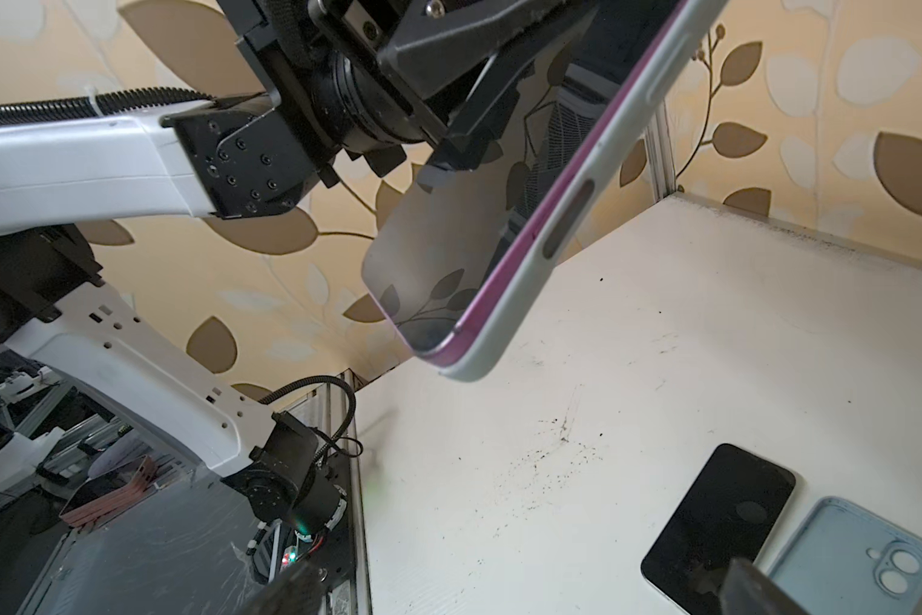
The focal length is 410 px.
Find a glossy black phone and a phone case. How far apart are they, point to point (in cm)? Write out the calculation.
Glossy black phone: pixel (724, 518), depth ≈ 35.2 cm
Phone case: pixel (853, 569), depth ≈ 30.1 cm
Gap across the image ≈ 7.2 cm
Depth gap = 35.2 - 30.1 = 5.1 cm
Straight-line distance = √(gap across the image² + depth gap²) = √(7.2² + 5.1²) = 8.8 cm
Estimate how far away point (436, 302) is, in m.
0.11
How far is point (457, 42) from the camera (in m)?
0.15
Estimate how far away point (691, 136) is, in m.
0.74
